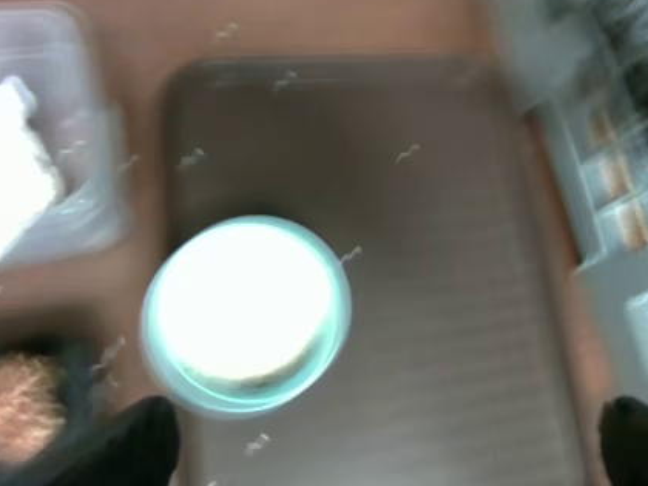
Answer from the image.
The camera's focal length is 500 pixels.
Is the gap between the camera and the spot at (x=543, y=96) smaller than 0.8 m? (yes/no) Yes.
Is the gap between the camera and the spot at (x=138, y=384) smaller than 0.2 m? (yes/no) No.
Is the gap between the camera and the spot at (x=557, y=199) smaller than 0.7 m? (yes/no) Yes.
Is the gap between the camera and the spot at (x=363, y=8) smaller than 0.25 m? (yes/no) No.
Is the gap between the camera and the spot at (x=307, y=210) smaller than 0.7 m? (yes/no) Yes.
Is the gap between the camera and the spot at (x=434, y=361) smaller than 0.66 m? (yes/no) Yes.
